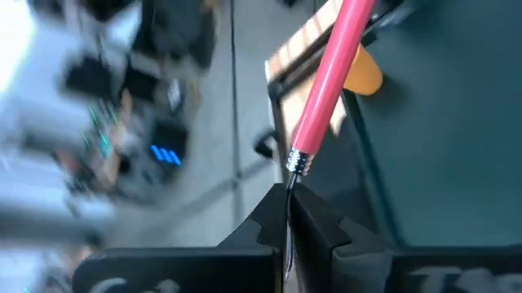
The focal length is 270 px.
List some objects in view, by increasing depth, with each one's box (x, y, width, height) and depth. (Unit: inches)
- orange plastic cup: [344, 44, 39, 51]; 18.2 in
- black electronic device: [149, 118, 39, 49]; 140.2 in

